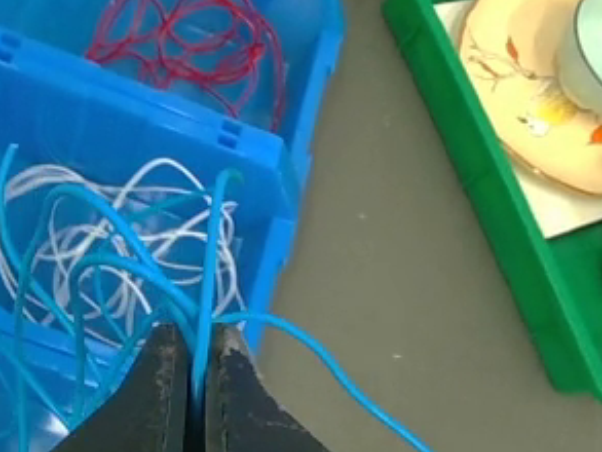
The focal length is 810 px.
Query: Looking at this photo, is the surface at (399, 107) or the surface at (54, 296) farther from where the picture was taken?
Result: The surface at (399, 107), by depth.
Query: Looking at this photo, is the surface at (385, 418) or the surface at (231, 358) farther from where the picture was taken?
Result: The surface at (385, 418), by depth.
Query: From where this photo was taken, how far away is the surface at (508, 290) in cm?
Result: Maybe 63.8 cm.
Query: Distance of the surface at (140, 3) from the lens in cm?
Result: It's 57.9 cm away.
